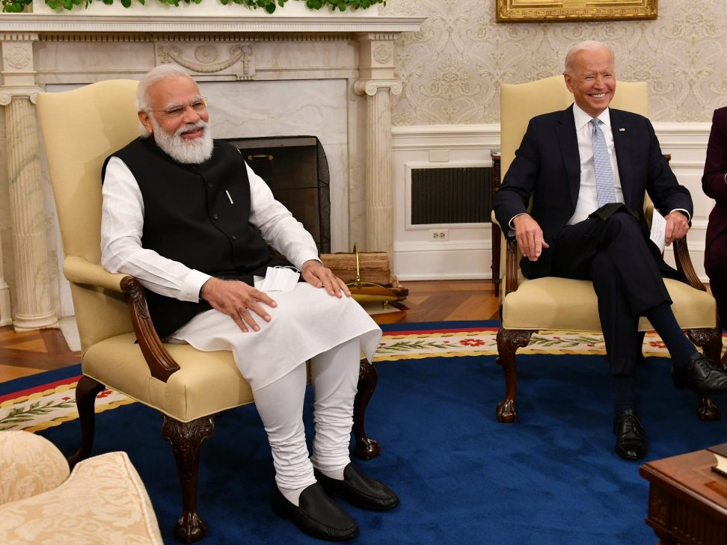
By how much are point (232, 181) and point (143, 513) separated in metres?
1.66

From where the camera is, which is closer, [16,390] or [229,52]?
[16,390]

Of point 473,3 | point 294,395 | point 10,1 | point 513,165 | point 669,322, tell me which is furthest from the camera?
point 473,3

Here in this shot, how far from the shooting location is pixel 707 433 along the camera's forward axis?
294 centimetres

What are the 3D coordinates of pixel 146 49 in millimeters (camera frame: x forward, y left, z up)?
(4638, 1147, 1181)

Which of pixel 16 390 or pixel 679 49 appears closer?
pixel 16 390

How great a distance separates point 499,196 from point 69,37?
2501mm

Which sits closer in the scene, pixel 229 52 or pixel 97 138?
pixel 97 138

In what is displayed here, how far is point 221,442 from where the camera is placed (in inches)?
116

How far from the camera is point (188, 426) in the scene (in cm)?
229

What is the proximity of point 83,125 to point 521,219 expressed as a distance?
1.49m

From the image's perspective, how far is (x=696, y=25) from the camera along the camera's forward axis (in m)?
5.13

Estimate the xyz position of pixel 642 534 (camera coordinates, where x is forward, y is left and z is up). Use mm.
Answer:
(2287, -731, -689)

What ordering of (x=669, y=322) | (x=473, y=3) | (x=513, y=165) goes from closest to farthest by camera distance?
(x=669, y=322)
(x=513, y=165)
(x=473, y=3)

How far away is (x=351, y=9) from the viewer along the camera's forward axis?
4.79 m

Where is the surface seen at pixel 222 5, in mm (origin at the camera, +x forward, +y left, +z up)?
(4553, 734, 1389)

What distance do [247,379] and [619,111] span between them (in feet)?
6.35

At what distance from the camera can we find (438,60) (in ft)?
17.0

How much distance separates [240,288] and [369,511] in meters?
0.72

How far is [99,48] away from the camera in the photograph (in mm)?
4554

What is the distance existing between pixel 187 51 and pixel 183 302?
2.61m

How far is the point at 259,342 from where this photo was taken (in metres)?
2.33

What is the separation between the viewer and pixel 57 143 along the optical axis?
2626 mm
